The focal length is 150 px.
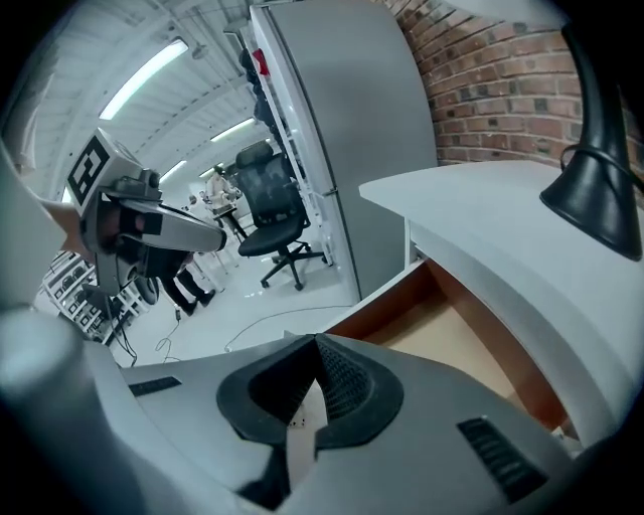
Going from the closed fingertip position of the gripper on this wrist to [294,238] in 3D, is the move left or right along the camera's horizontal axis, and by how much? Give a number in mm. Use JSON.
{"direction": "left", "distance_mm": 168}

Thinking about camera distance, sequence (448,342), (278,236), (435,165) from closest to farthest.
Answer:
(448,342)
(435,165)
(278,236)

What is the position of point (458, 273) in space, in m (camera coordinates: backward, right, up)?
(-0.116, 0.133, -0.013)

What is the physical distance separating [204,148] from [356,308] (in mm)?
5279

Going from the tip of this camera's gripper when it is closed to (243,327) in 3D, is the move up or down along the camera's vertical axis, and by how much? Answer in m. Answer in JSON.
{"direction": "down", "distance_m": 0.453}

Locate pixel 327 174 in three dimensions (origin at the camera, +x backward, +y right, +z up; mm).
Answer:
(-504, 27, 303)

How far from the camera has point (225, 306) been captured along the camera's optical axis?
4.060ft

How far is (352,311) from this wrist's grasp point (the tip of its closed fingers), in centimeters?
17.2

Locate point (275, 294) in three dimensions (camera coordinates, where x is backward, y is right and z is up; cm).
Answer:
(-122.6, -37.2, -29.4)

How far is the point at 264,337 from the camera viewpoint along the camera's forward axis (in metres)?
0.90

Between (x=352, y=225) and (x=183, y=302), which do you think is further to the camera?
(x=183, y=302)

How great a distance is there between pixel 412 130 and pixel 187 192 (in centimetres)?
518.5

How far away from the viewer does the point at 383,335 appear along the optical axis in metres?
0.28

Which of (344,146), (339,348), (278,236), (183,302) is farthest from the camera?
(183,302)

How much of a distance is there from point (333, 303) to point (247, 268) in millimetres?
1219

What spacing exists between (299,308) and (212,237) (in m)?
0.98

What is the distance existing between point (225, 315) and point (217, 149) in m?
4.51

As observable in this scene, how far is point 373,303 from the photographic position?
25.2 cm

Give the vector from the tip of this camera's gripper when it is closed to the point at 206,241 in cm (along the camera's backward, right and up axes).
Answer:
(-3.1, -11.1, 7.1)

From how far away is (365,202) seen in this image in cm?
57.6

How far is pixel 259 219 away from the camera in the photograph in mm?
1368

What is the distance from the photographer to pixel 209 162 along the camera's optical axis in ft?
10.86

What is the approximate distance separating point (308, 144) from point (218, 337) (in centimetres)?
132.3

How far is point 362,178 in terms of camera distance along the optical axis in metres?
0.53

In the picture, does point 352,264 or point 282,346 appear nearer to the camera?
point 282,346

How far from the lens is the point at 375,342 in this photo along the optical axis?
283mm

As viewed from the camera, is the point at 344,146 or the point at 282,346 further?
the point at 344,146
